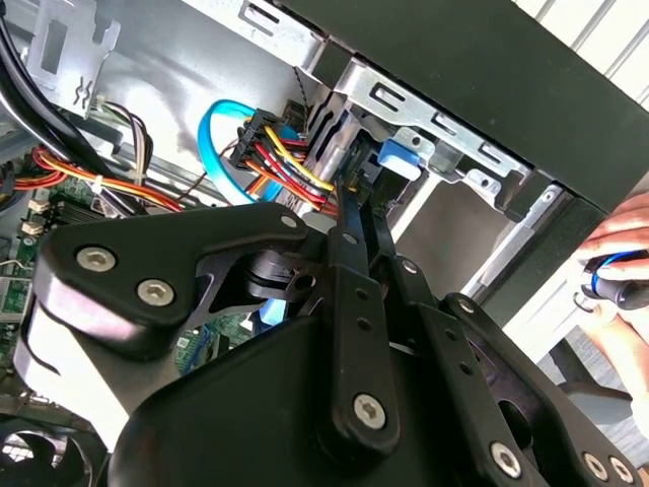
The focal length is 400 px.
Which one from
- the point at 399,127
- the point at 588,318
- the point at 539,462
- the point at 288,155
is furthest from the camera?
the point at 588,318

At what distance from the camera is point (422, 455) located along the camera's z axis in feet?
0.23

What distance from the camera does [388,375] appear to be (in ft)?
0.24

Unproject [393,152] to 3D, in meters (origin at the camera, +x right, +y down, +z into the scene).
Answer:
(0.027, -0.034, 0.152)

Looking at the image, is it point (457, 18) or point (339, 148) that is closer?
point (457, 18)

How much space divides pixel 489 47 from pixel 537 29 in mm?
16

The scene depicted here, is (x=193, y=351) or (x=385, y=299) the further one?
(x=193, y=351)

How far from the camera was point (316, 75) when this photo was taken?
0.426 ft

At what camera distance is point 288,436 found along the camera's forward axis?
0.204ft

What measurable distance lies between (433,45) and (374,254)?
67 millimetres

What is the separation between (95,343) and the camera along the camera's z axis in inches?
2.68

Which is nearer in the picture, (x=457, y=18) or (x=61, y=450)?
(x=457, y=18)

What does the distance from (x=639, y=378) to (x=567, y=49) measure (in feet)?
2.99

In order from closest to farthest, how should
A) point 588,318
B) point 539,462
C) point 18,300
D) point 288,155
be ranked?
point 539,462 → point 288,155 → point 18,300 → point 588,318

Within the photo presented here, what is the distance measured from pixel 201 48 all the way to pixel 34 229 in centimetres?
17.5

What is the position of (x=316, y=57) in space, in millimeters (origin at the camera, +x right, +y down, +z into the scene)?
(-2, -58, 127)

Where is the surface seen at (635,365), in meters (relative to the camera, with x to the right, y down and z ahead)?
(0.606, 0.241, 0.770)

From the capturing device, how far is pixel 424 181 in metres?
0.17

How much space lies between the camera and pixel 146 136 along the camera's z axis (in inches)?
9.60

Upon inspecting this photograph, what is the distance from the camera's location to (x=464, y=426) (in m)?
0.07

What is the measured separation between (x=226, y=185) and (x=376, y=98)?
6.2 centimetres

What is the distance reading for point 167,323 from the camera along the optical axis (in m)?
0.07

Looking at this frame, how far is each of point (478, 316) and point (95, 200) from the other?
28.1 centimetres
